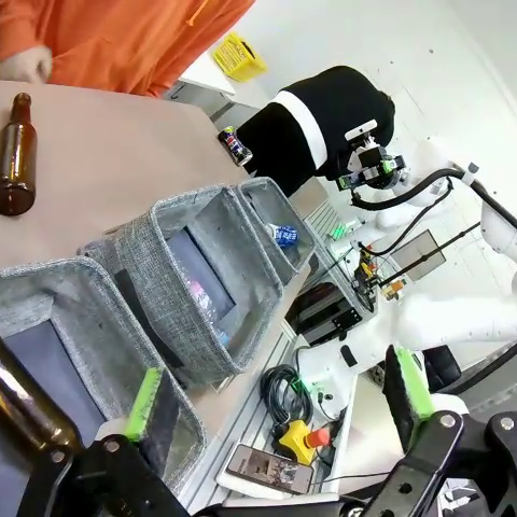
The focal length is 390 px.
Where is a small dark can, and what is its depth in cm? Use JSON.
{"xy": [228, 145], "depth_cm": 108.3}
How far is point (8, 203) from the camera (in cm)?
35.6
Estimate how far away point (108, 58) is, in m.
0.648
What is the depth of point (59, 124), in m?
0.526
